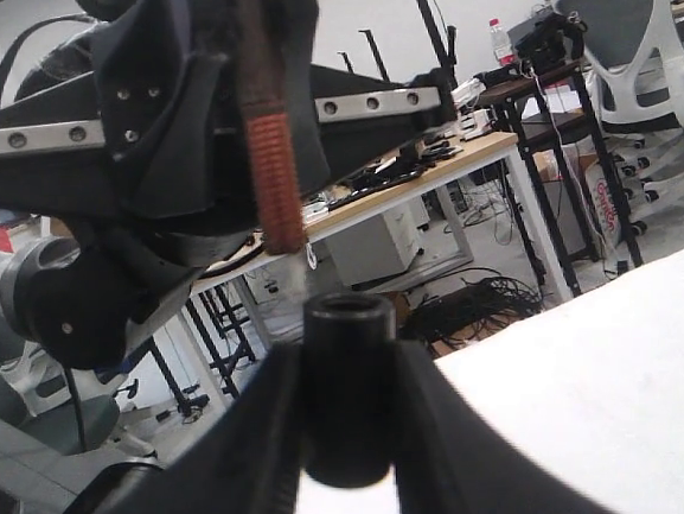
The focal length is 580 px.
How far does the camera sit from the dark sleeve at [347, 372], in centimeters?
11.0 cm
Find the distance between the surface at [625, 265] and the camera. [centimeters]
221.7 cm
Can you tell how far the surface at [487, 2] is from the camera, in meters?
4.744 m
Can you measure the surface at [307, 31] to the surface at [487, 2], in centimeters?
521.3 cm
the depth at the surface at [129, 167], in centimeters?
16.0 cm
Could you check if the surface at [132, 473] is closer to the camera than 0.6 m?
yes
